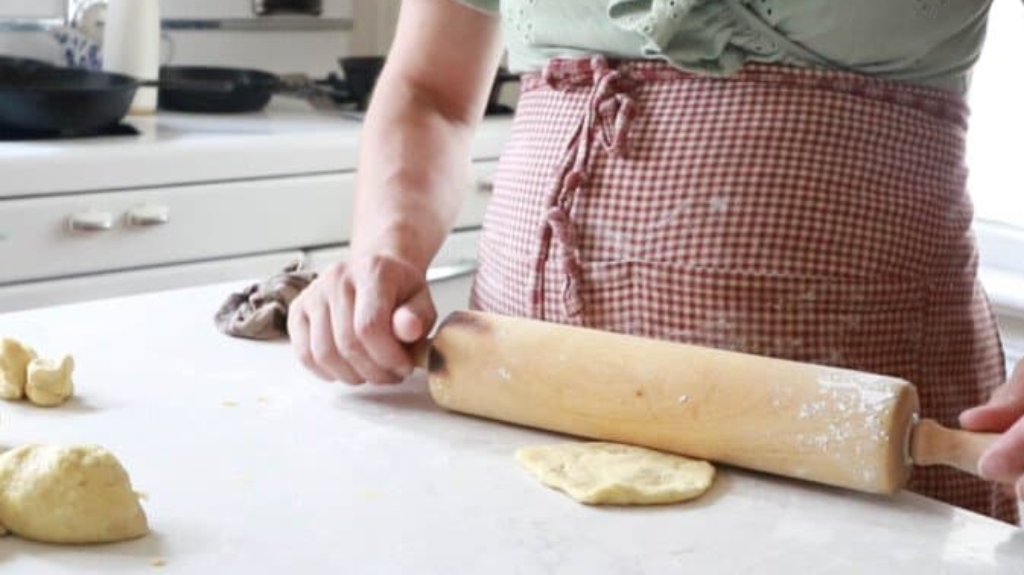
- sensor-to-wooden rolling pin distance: 1.55m
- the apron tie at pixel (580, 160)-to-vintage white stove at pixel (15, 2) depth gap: 1.34m
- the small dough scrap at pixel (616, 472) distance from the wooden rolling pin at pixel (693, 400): 0.07m
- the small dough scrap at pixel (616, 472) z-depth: 1.53m
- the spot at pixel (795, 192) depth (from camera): 1.63m
